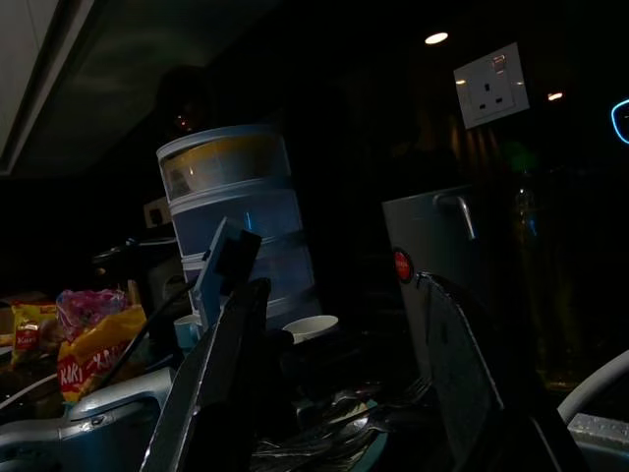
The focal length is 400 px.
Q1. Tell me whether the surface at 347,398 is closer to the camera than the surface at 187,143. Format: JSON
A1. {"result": true}

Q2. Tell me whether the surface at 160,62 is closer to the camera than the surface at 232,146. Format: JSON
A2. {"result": false}

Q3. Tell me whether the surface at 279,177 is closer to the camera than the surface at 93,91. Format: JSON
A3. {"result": true}

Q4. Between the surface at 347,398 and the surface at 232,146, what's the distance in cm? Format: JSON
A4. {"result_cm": 40.4}

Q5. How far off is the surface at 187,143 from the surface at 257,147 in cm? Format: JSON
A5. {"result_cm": 11.0}

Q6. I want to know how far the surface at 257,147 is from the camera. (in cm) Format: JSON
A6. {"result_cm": 64.7}

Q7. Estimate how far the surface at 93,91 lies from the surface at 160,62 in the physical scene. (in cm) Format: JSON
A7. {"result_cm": 19.4}

